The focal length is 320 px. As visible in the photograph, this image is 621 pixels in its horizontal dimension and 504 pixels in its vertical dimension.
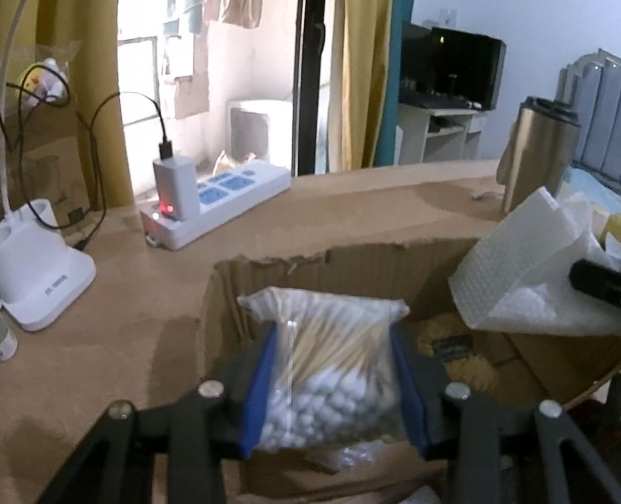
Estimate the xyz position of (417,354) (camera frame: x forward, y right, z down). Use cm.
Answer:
(9.3, 3.4, 3.3)

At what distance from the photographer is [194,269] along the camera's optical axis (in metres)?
0.274

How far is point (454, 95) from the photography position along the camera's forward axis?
4.975 feet

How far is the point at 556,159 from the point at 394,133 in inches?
35.63

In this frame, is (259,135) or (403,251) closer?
(403,251)

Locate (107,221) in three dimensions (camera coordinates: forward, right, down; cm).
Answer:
(33.7, -25.5, -3.8)

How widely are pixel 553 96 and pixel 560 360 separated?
2091 millimetres

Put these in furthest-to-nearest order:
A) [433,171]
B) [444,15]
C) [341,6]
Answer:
[444,15] > [341,6] > [433,171]

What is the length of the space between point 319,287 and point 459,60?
185.0 cm

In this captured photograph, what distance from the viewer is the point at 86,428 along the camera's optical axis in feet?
0.453

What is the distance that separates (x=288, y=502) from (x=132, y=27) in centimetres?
233.4

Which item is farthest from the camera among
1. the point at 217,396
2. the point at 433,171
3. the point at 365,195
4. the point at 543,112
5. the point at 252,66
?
the point at 252,66

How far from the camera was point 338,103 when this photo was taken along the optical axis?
3.077 ft

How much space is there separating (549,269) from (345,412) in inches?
5.26

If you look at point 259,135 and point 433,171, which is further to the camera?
point 259,135

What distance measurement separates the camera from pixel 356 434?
96 millimetres

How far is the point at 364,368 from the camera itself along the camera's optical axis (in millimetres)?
108

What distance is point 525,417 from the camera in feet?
0.204

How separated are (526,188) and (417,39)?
1.468 metres

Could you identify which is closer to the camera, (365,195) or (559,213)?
(559,213)

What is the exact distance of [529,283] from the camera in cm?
14.5

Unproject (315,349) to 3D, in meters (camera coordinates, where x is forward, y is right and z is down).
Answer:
(0.113, 0.001, 0.036)

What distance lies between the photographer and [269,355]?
0.337 ft
